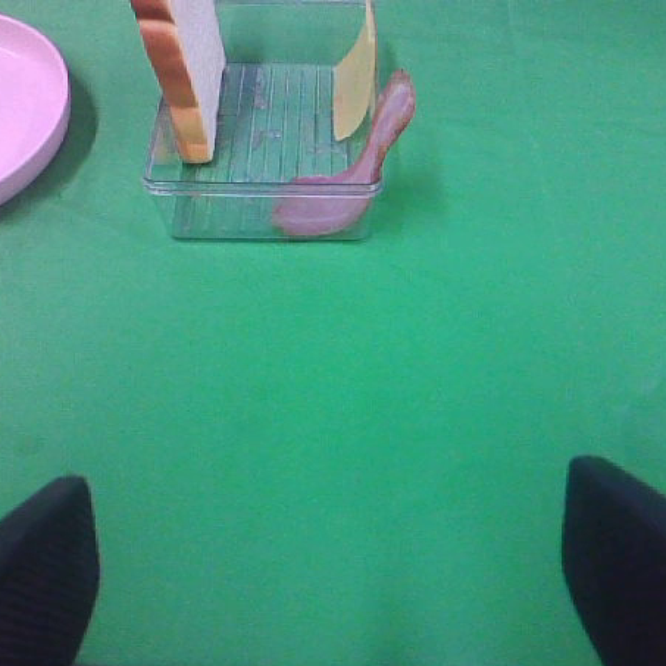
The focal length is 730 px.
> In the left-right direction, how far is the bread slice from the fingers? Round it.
3 inches left.
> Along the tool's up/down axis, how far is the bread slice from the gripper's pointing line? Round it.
3 inches up.
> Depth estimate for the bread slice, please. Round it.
16 inches.
